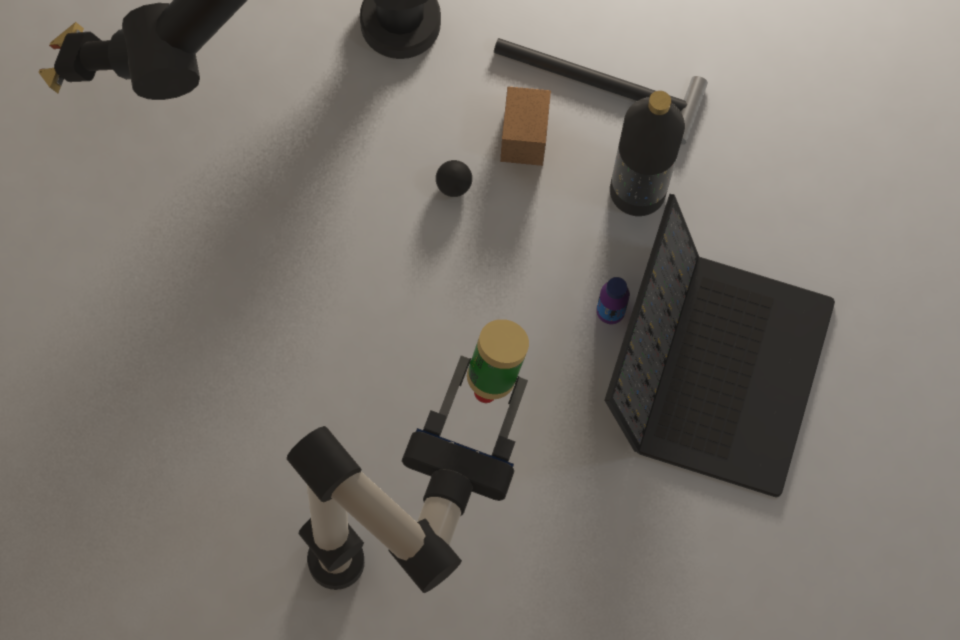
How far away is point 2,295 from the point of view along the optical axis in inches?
112.48

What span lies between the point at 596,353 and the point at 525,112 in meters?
0.382

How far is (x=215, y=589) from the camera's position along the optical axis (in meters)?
2.713

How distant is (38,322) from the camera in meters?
2.844

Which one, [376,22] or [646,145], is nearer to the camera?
[646,145]

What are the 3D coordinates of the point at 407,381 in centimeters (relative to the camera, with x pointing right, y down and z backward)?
(-10.8, 9.1, -282.5)

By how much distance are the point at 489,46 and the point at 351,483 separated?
1003mm

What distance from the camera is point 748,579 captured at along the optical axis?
107.69 inches

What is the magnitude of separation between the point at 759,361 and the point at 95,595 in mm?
1026

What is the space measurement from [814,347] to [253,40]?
99.9cm

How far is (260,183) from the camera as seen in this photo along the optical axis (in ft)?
9.606

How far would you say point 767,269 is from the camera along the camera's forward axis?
2.898 m

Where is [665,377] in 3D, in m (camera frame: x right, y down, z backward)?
(0.275, 0.085, -2.823)

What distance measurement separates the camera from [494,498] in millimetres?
2382

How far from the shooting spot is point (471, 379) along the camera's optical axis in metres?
2.467

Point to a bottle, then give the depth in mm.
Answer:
(613,301), 2785 mm

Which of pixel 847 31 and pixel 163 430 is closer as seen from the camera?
pixel 163 430
